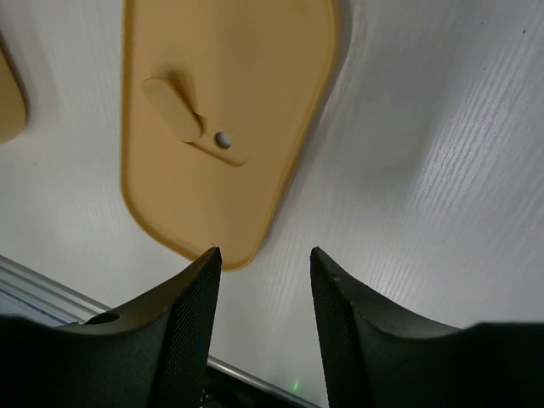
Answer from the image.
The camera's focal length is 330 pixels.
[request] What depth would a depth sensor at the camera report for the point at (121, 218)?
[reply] approx. 25.7 cm
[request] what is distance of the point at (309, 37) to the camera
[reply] approx. 13.4 cm
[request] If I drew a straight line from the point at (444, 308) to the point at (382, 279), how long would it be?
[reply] approx. 3.7 cm
